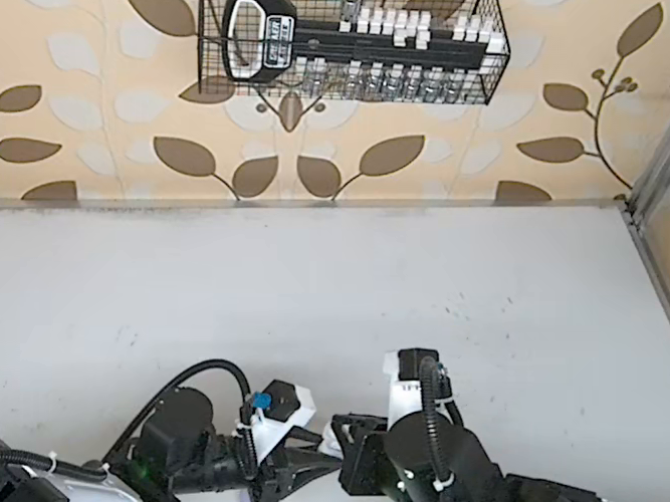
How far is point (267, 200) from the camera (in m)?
1.25
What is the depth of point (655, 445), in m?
0.95
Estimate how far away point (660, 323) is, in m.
1.08
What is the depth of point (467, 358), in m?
1.05
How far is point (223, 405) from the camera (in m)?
0.72
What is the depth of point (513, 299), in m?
1.11
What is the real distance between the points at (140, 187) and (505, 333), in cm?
62.6
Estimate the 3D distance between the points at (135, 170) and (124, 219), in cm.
8.3
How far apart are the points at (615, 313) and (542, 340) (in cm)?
13.1
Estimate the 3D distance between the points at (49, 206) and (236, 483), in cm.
65.5
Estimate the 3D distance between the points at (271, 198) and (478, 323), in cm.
40.4
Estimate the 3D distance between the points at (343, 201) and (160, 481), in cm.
68.7
